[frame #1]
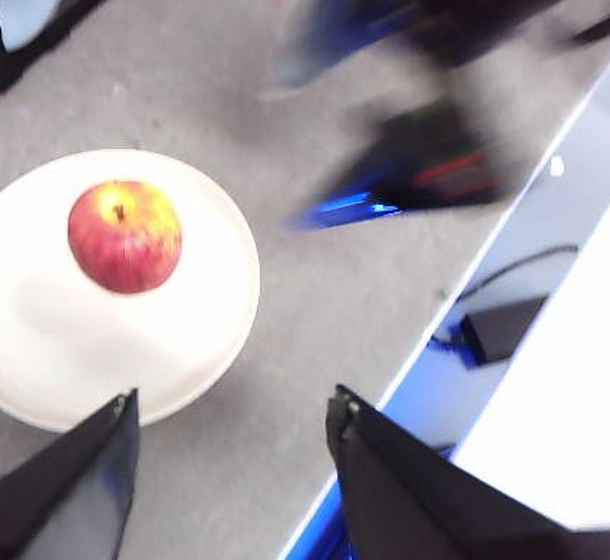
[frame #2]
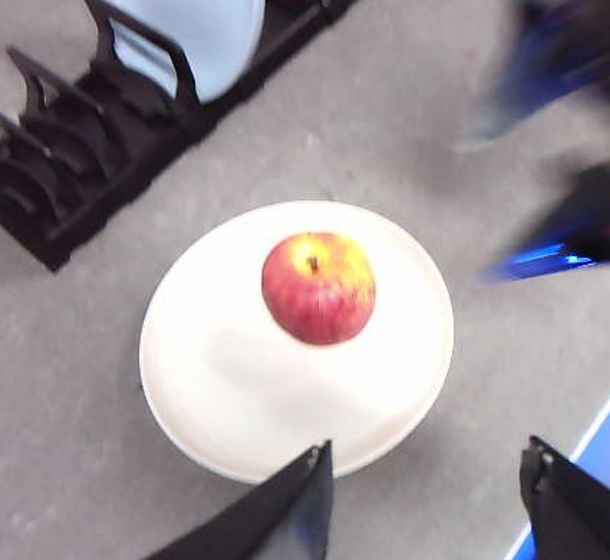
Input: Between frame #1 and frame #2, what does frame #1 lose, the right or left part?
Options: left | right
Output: left
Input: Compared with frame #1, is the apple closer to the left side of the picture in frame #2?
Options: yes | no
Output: no
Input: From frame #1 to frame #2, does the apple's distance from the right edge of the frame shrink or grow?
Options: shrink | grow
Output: shrink
